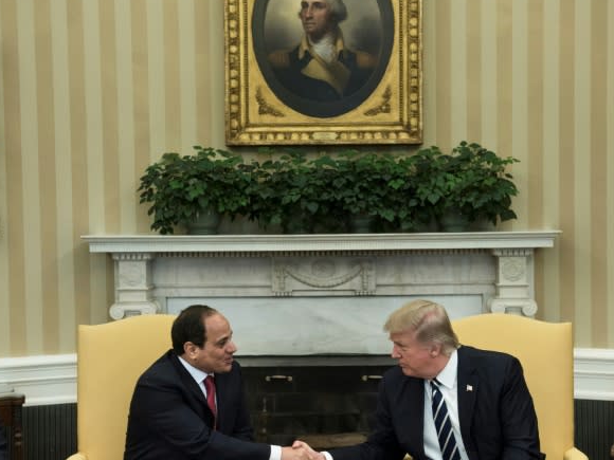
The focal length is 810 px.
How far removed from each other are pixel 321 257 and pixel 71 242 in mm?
1546

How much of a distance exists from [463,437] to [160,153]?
2894 mm

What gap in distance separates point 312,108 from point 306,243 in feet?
2.92

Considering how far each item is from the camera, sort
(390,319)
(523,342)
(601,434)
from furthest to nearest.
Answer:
(601,434) > (523,342) > (390,319)

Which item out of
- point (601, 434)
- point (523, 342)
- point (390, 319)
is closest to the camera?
point (390, 319)

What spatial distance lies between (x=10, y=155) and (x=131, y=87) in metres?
0.84

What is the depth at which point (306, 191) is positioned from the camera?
4.70m

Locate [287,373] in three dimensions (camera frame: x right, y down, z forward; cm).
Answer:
(-12, 85, 481)

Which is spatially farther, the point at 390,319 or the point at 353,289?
the point at 353,289

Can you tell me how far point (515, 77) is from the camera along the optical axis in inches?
195

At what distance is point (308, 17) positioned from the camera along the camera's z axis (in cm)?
503

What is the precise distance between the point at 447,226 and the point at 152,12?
87.4 inches

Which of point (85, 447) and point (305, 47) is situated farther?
point (305, 47)

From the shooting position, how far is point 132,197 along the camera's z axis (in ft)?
16.6

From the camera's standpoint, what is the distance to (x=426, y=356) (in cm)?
284

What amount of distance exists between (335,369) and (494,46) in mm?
2191

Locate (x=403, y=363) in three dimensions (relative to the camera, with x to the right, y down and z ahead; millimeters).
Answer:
(343, 472, 2870)

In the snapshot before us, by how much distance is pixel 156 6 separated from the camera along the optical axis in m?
5.03

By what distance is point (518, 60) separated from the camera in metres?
4.95

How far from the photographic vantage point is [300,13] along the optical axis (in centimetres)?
503

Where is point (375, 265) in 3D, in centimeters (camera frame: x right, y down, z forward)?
(41, 22, 488)

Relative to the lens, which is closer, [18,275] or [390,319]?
[390,319]

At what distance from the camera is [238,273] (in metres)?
4.92
